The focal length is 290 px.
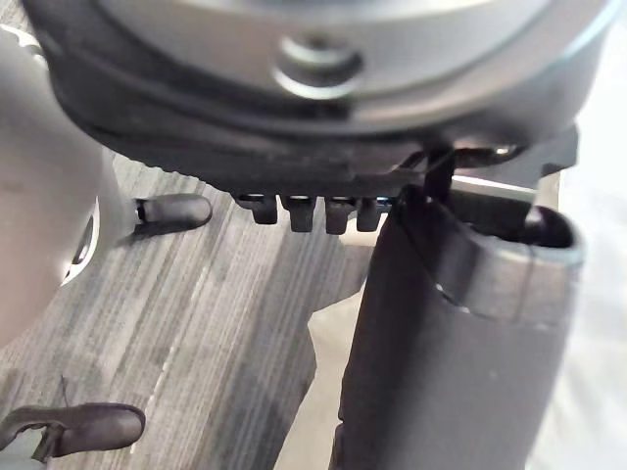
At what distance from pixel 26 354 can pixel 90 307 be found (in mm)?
117

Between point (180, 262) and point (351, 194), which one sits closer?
point (351, 194)

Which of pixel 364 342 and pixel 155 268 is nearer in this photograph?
pixel 364 342

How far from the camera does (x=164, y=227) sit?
1.707ft

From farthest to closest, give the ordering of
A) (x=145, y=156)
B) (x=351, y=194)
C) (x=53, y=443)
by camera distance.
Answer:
1. (x=53, y=443)
2. (x=351, y=194)
3. (x=145, y=156)

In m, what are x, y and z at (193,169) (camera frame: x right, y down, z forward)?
(-0.031, -0.019, 0.068)

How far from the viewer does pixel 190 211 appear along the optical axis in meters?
0.531

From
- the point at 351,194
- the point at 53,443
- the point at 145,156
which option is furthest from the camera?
the point at 53,443

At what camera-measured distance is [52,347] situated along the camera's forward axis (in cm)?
47.7

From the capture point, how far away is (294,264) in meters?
0.593

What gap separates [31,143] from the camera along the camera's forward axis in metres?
0.178

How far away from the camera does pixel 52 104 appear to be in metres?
0.194

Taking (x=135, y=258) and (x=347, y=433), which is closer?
(x=347, y=433)

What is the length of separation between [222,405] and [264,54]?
0.630 m

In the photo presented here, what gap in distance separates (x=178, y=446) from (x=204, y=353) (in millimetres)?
169

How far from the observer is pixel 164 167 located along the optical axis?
6.8cm

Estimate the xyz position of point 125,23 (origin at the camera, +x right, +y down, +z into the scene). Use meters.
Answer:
(-0.027, -0.031, 0.039)

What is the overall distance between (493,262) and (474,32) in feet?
0.103

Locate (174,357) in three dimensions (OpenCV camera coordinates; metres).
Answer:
(-0.274, 0.195, 0.530)

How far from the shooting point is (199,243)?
54.4 cm

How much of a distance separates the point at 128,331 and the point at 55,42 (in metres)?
0.584

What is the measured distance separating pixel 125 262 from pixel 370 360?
57.5 cm

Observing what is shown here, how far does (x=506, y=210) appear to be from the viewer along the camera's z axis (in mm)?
52
